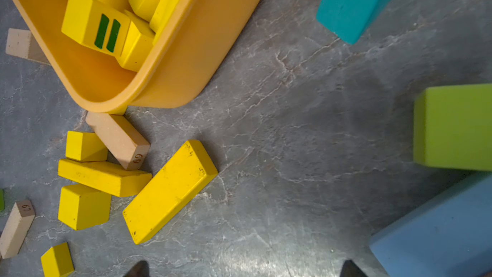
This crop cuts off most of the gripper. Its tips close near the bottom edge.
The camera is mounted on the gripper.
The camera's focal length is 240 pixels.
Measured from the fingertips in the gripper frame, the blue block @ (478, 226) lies 96 mm to the right, 14 mm up and 12 mm forward.
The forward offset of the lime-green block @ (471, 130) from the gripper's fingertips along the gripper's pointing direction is 20 mm.
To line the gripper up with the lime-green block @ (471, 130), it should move 85 mm to the right and 50 mm up.
